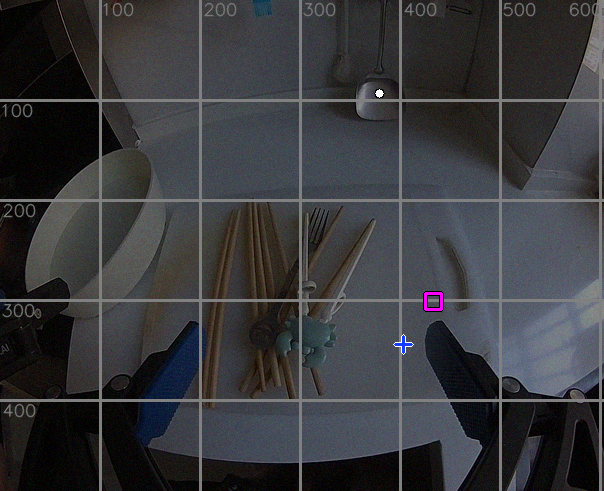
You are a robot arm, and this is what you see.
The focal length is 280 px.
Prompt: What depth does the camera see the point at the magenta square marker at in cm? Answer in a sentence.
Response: The point at the magenta square marker appears at a camera distance of 26.8 centimetres.

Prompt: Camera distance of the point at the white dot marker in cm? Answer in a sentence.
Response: The point at the white dot marker has a depth from the camera of 42.3 centimetres.

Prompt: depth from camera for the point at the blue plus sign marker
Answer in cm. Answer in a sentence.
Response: From the lens, the point at the blue plus sign marker is about 24.7 centimetres away.

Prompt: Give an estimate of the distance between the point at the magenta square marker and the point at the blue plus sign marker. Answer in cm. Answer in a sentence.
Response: The distance separating the point at the magenta square marker and the point at the blue plus sign marker is roughly 5.9 centimetres.

